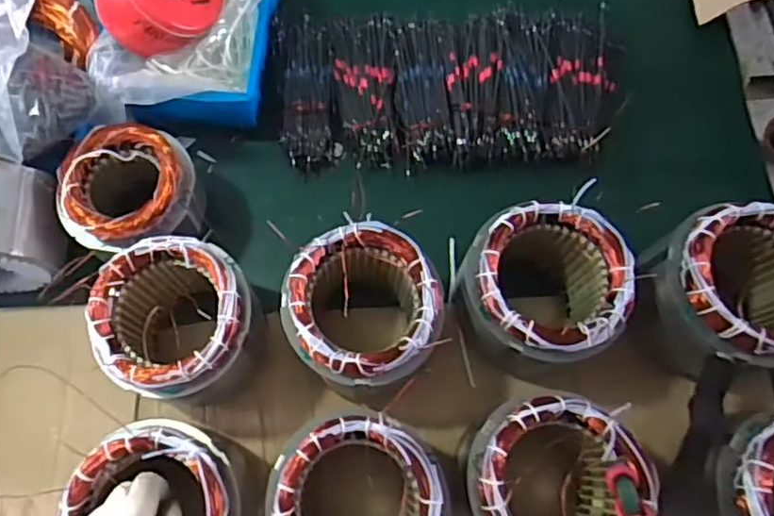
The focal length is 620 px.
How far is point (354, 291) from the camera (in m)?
0.551
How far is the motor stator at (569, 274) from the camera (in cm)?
63.5
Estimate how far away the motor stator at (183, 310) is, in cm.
64.6
